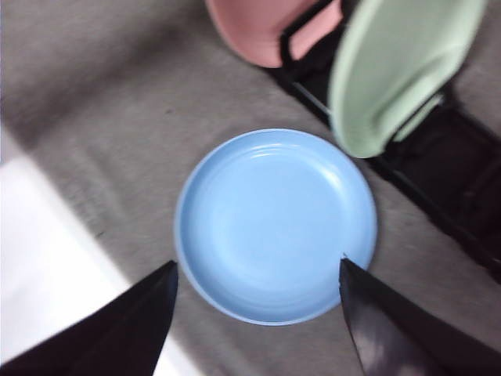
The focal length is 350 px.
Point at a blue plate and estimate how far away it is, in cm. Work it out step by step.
Location: (274, 207)
Opposite edges: (212, 305), (335, 148)
Apparent size = √((335 - 212)² + (305 - 148)²) = 199 px
True size ≈ 20.1 cm
Distance from the camera = focal length × true size / apparent size = 350 × 20.1 / 199 = 35.4 cm
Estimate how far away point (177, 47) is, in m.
0.446
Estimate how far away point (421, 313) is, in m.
0.084
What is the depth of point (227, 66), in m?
0.435
